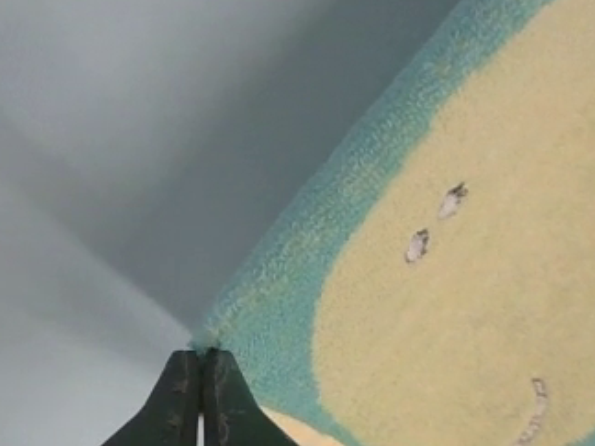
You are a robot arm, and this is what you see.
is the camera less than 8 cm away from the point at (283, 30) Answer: No
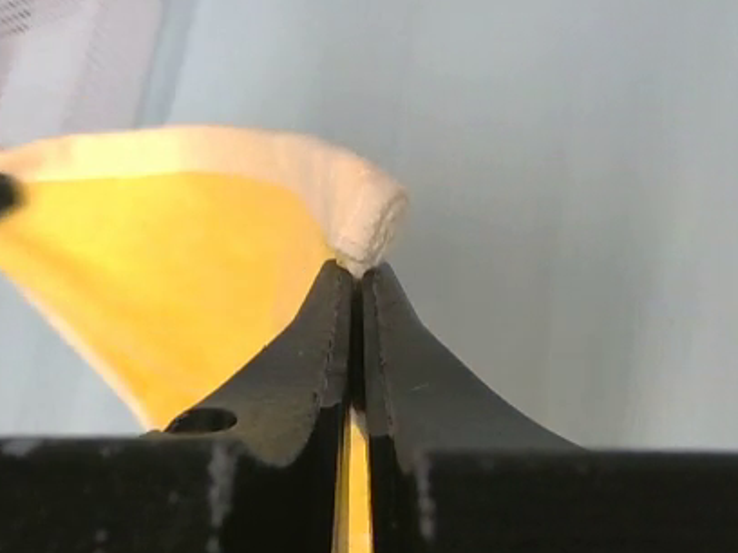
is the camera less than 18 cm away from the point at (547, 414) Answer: No
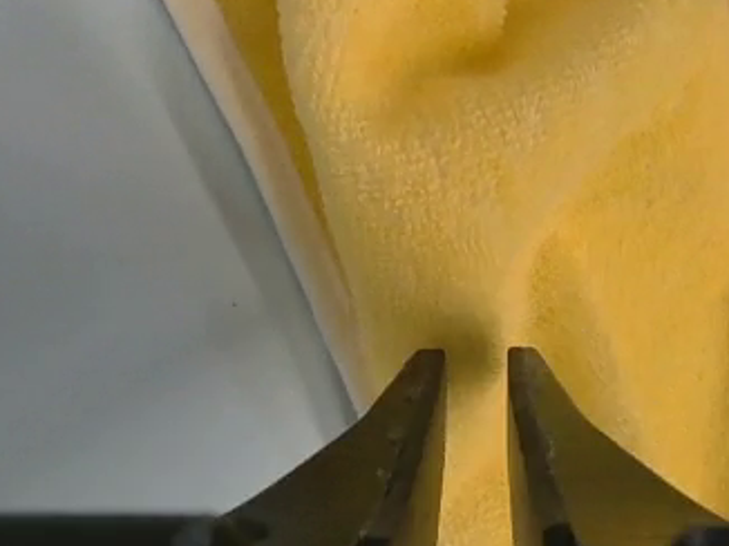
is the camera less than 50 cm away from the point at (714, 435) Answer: Yes
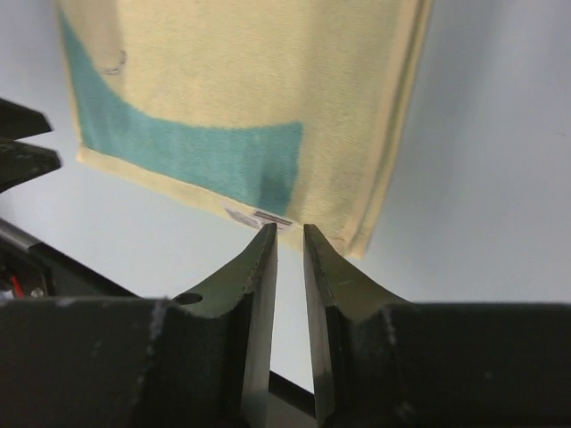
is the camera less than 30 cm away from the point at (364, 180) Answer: Yes
